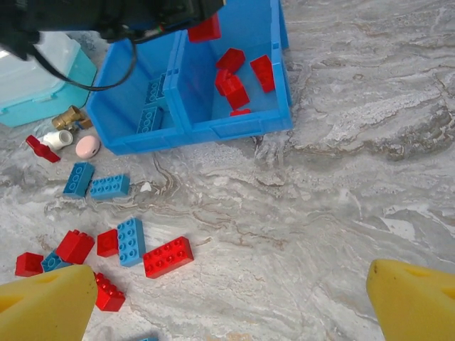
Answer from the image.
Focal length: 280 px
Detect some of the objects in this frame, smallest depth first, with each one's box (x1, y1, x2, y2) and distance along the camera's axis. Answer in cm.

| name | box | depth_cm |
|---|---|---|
| blue plastic bin | [87, 0, 292, 155] | 38.6 |
| blue toy brick | [117, 218, 145, 267] | 40.0 |
| blue toy brick | [90, 175, 130, 200] | 45.3 |
| blue toy brick | [63, 162, 95, 198] | 49.2 |
| blue toy brick | [137, 107, 163, 134] | 50.0 |
| pink round object | [75, 136, 100, 159] | 53.4 |
| white plastic pipe fitting | [40, 130, 73, 151] | 55.5 |
| brass fitting | [52, 105, 86, 131] | 58.6 |

